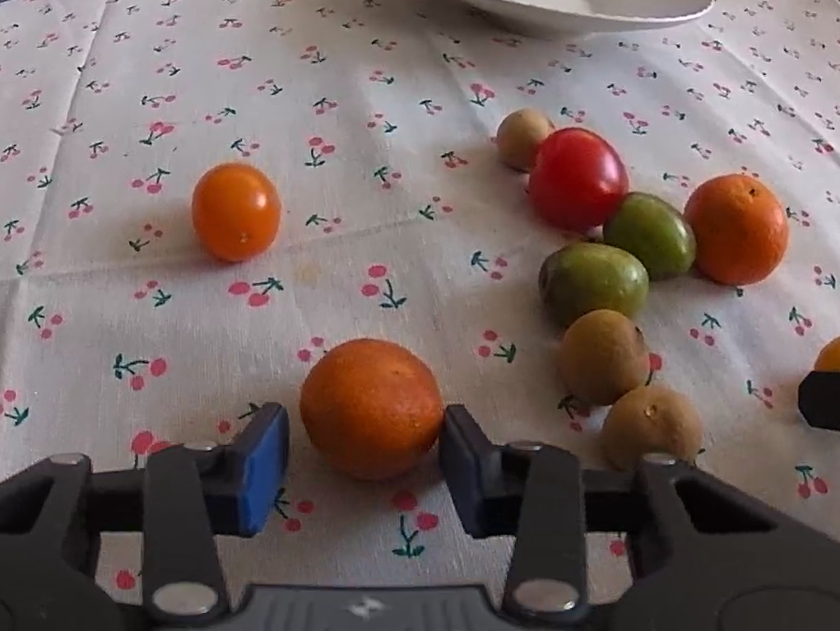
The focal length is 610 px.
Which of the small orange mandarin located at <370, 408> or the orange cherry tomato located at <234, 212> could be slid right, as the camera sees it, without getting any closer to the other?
The small orange mandarin
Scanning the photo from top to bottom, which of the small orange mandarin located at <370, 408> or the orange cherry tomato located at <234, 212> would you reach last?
The small orange mandarin
